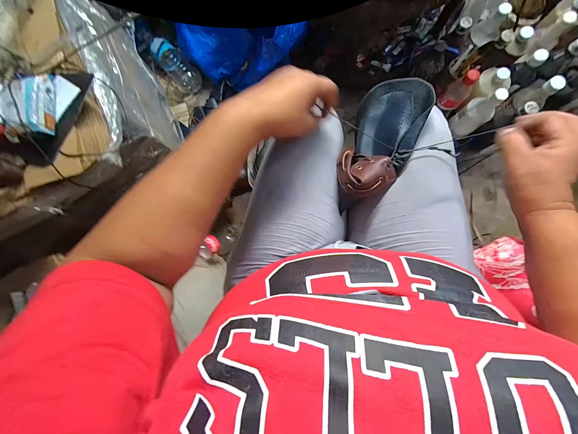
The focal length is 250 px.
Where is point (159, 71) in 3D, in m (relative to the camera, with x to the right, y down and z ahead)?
(-0.445, -0.500, 0.862)

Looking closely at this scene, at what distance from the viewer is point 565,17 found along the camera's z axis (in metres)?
0.589

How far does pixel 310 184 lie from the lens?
0.341 meters

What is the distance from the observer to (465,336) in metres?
0.139

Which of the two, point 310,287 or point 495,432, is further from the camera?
point 310,287

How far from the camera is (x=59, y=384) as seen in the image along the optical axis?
12.2 cm

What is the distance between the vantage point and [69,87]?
0.384m

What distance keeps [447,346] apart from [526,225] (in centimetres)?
24.6

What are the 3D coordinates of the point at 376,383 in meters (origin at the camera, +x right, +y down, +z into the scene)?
(0.043, 0.082, 0.123)

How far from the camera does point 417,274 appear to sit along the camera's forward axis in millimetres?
213

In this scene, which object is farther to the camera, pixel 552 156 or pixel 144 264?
pixel 552 156

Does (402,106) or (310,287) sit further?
(402,106)

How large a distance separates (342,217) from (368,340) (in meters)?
0.249

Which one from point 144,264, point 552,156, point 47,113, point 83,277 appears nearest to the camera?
point 83,277

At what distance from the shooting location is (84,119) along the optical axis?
37.9 centimetres

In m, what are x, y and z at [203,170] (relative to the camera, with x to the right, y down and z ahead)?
(-0.077, -0.042, 0.225)

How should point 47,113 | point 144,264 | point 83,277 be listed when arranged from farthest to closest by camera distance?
point 47,113 > point 144,264 > point 83,277

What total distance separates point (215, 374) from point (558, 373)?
17.1 cm

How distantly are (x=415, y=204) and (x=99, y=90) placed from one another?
511 mm

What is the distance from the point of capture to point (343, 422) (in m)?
0.115

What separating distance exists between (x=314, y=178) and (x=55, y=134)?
1.214 ft

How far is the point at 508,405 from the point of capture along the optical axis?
0.114 m

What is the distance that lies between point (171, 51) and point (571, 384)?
3.510 feet
